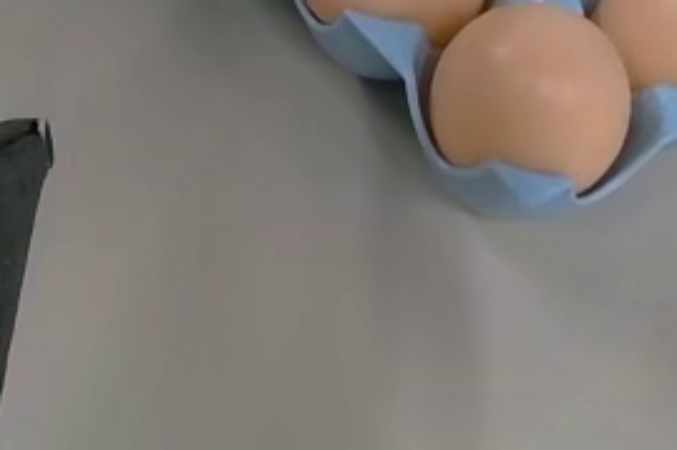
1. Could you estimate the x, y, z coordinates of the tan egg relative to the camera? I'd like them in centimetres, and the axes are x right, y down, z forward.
(3.5, 0.1, 19.2)
